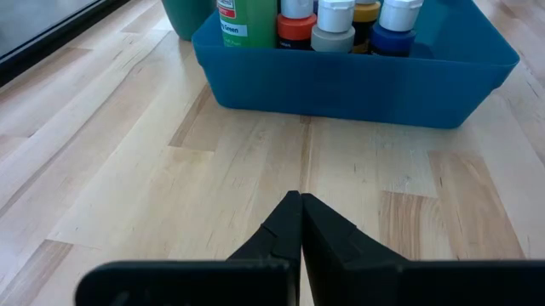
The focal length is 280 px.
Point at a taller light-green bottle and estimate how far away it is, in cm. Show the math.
Position in the image: (247, 15)
Edge pixels: (221, 23), (275, 23)
Size in pixels = 275 - 221 = 54 px
Physical size ≈ 4.4 cm
Depth = focal length * physical size / size in pixels = 280 * 4.4 / 54 = 22.8 cm
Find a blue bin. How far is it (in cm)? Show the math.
Position in the image: (424, 89)
Edge pixels: (200, 64), (516, 64)
Size in pixels = 516 - 200 = 316 px
Physical size ≈ 23.7 cm
Depth = focal length * physical size / size in pixels = 280 * 23.7 / 316 = 21.0 cm
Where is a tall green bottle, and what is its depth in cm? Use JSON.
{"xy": [193, 16], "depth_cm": 35.5}
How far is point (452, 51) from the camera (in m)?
0.296
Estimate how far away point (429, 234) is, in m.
0.181
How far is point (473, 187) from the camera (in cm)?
20.6
